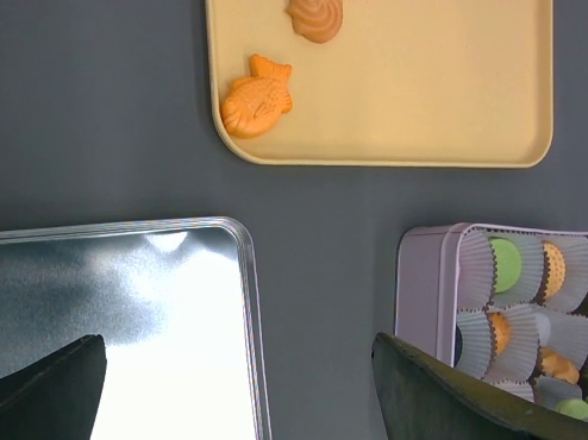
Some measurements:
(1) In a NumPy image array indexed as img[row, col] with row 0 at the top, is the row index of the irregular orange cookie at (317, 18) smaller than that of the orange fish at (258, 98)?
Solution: yes
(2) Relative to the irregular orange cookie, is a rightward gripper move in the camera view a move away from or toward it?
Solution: toward
